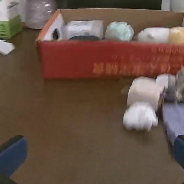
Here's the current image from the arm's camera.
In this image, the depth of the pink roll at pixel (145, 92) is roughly 30.3 cm.
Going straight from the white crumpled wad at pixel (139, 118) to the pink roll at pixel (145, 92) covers 4.2 cm.
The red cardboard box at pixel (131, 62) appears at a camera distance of 36.9 cm.
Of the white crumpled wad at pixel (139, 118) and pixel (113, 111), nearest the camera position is the white crumpled wad at pixel (139, 118).
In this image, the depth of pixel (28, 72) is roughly 41.5 cm.
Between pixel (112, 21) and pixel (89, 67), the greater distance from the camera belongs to pixel (112, 21).
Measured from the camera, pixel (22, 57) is 47.2 cm away.
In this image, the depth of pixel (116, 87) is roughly 37.0 cm.
